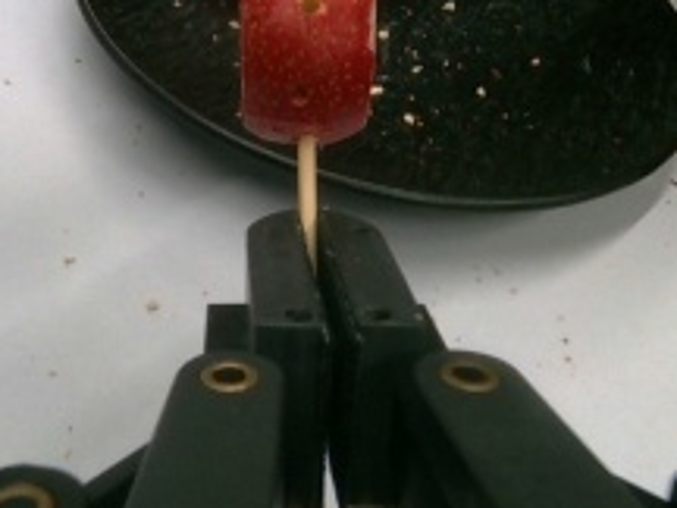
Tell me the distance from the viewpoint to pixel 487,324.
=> Approx. 18.0 cm.
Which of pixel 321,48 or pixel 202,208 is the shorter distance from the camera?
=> Pixel 321,48.
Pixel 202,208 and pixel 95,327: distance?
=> Approx. 4.5 cm.
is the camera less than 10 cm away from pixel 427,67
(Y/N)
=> N.
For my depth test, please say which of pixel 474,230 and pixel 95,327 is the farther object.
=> Pixel 474,230.
